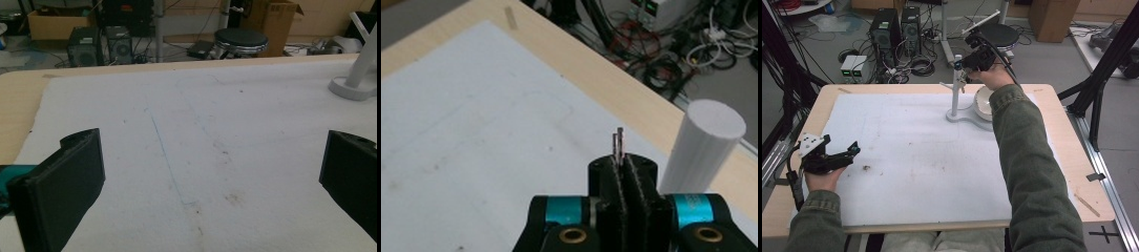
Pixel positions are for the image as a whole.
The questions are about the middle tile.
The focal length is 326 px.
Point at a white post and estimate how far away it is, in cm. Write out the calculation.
Location: (703, 144)
Opposite edges: (676, 141), (726, 160)
Size in the image = sqrt((726 - 676)^2 + (160 - 141)^2) = 53 px
Physical size: about 1.9 cm
Distance = focal length * physical size / size in the image = 326 * 1.9 / 53 = 11.7 cm
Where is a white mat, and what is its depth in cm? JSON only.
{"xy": [419, 164], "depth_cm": 41.4}
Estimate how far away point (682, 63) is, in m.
1.331
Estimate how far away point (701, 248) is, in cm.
6.6
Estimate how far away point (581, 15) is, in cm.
147.9
